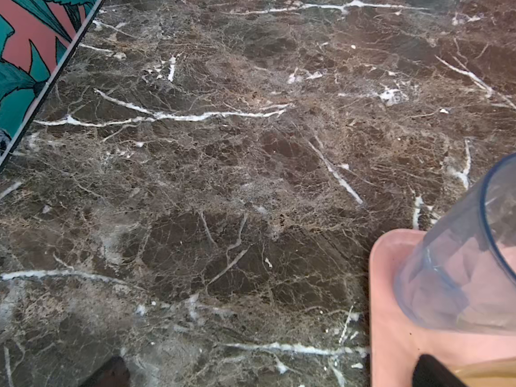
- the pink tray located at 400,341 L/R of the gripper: right
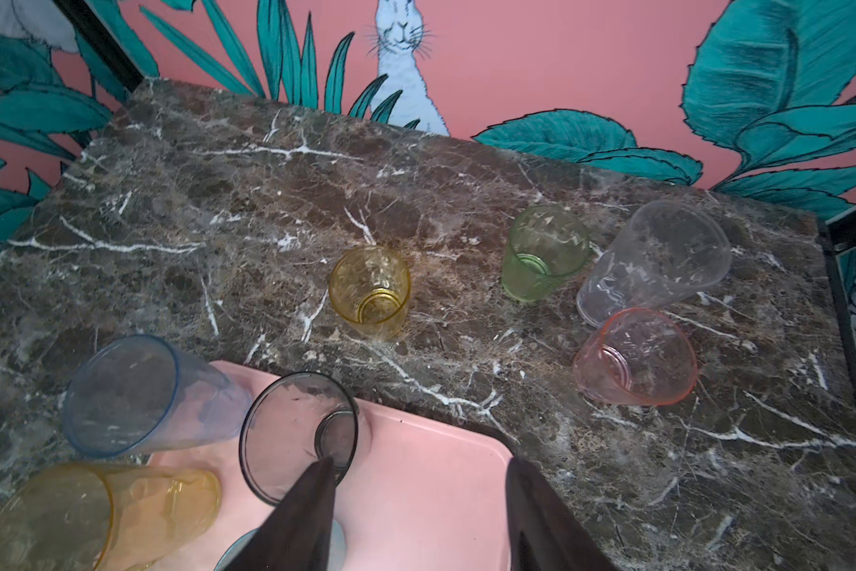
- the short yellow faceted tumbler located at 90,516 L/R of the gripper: left
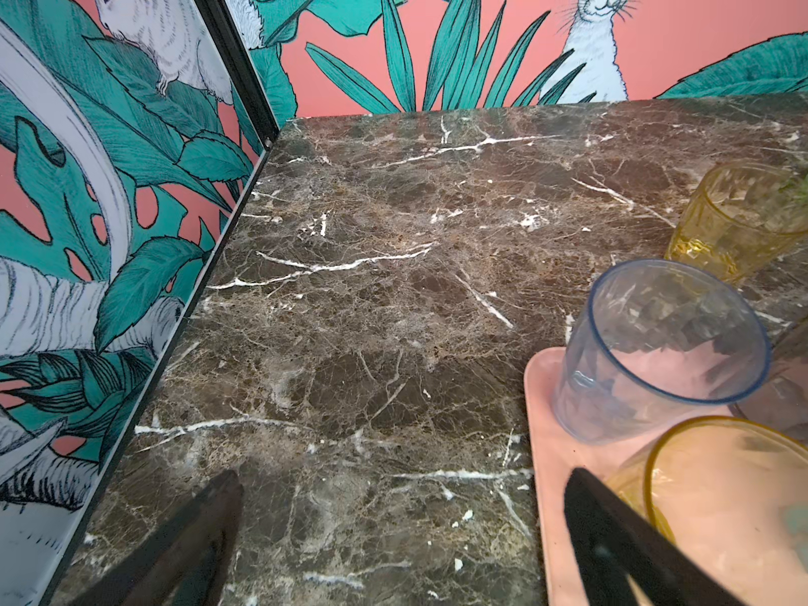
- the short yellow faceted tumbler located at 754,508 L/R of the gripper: right
